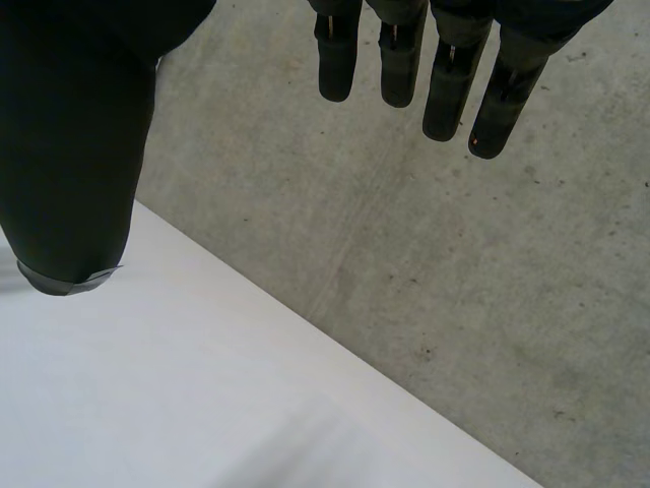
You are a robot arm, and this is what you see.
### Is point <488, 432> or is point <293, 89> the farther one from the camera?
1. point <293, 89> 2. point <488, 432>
1

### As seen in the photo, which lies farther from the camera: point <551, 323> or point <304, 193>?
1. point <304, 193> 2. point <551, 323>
1

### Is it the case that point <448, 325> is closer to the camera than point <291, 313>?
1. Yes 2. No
1

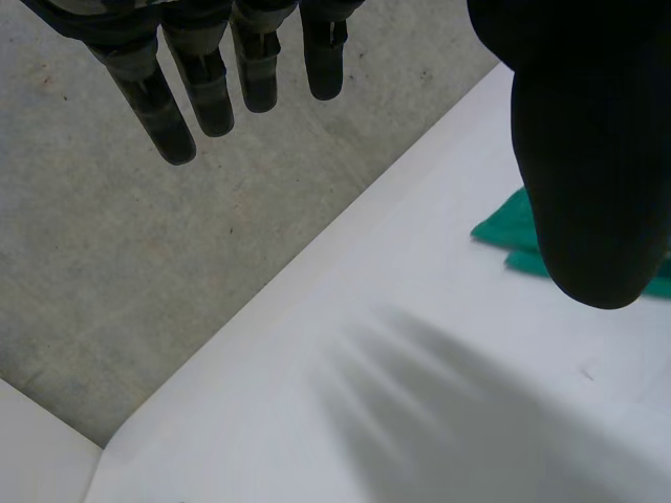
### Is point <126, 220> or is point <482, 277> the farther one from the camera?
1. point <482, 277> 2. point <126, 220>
2

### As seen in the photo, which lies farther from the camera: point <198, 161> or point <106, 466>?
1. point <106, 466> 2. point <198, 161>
2

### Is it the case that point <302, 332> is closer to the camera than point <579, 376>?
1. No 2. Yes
1

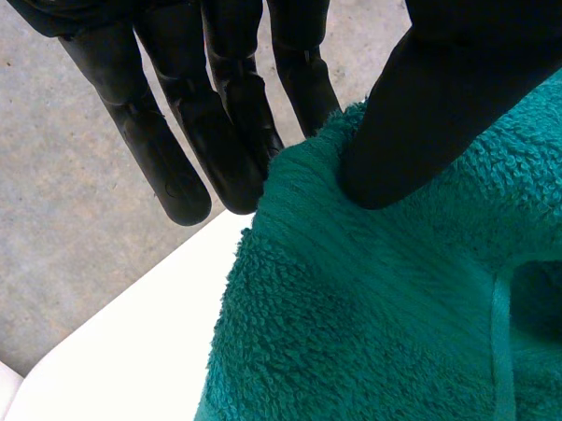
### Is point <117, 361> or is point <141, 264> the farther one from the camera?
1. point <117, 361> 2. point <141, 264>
2

